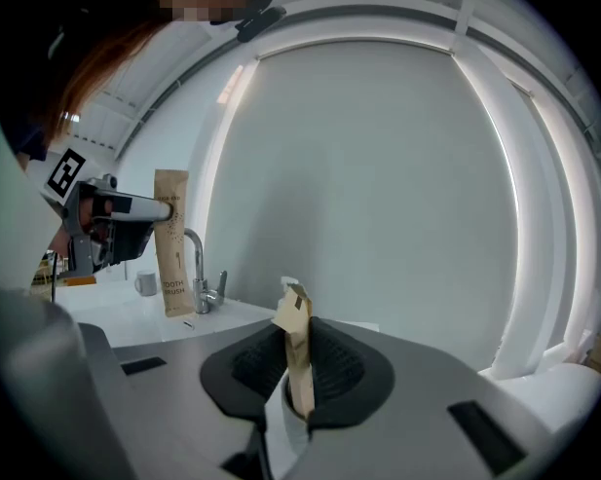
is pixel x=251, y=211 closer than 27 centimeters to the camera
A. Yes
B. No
B
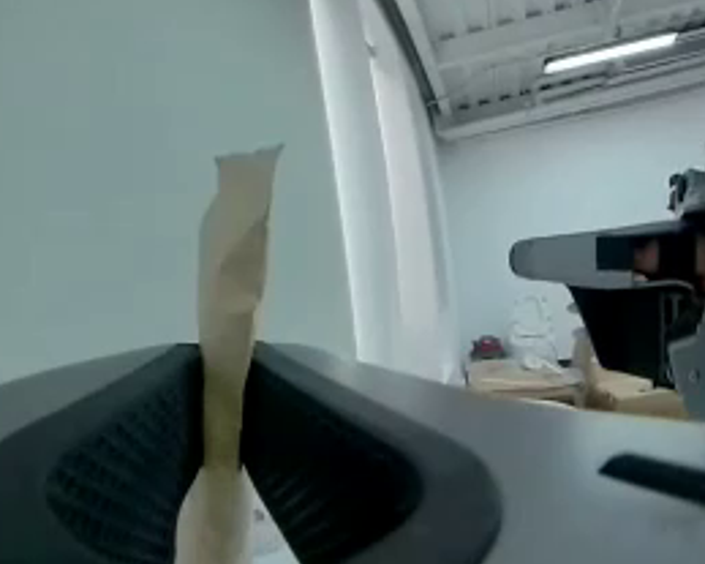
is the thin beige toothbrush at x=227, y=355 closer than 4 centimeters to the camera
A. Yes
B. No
B
